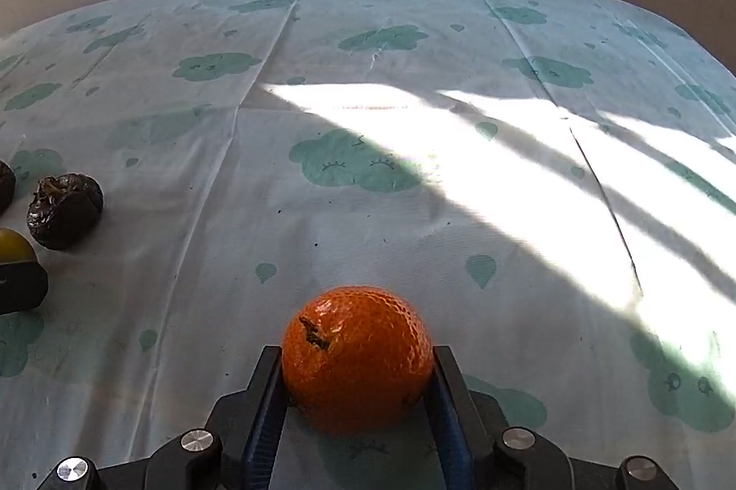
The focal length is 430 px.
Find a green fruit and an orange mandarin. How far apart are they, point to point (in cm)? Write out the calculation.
Green fruit: at (0, 248), depth ~ 12.8 cm
Orange mandarin: at (357, 358), depth ~ 9.6 cm
Offset in the image plane ~ 14.4 cm
Depth offset = 12.8 - 9.6 = 3.2 cm
Total distance = sqrt(offset in the image plane**2 + depth offset**2) = sqrt(14.4**2 + 3.2**2) = 14.8 cm
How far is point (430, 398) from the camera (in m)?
0.10
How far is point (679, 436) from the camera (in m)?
0.10
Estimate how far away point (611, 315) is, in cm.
13.6
